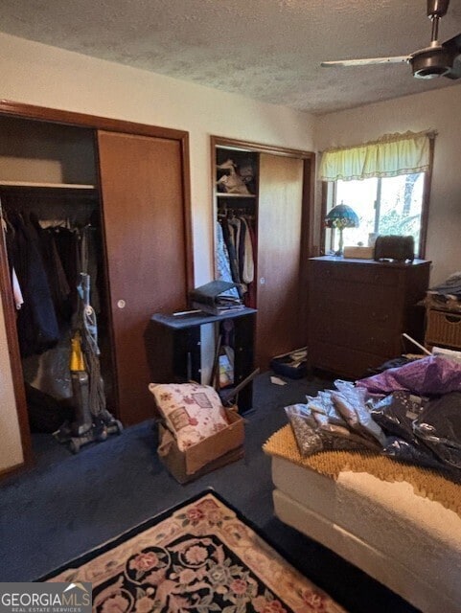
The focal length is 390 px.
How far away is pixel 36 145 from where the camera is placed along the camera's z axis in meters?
2.70

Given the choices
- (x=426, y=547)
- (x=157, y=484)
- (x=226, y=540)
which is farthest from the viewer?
(x=157, y=484)

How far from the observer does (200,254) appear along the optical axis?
9.95 feet

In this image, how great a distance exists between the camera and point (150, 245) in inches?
108

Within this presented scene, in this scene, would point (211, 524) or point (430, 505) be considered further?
point (211, 524)

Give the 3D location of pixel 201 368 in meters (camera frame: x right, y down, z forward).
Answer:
(-0.23, 0.50, 3.16)

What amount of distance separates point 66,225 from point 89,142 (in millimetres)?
612

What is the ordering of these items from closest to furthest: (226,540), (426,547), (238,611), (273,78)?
1. (426,547)
2. (238,611)
3. (226,540)
4. (273,78)

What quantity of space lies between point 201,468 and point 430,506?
1.30 m

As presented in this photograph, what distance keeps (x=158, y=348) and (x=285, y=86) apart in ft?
6.94

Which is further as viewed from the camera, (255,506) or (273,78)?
(273,78)

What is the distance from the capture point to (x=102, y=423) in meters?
2.69

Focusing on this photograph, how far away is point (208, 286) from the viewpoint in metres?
2.85

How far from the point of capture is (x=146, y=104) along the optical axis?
8.41 feet

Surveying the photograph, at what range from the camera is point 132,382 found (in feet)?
9.21

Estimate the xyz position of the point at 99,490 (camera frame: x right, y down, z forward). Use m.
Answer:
(-0.72, 1.01, 2.13)

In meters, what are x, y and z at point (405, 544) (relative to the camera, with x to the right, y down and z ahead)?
(0.56, 0.76, 1.25)

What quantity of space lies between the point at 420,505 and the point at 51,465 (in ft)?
6.78

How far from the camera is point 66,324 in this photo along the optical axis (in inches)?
113

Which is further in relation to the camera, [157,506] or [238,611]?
[157,506]

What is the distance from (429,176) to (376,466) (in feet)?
8.34

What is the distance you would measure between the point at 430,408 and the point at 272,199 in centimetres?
249

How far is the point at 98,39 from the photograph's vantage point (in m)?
2.05
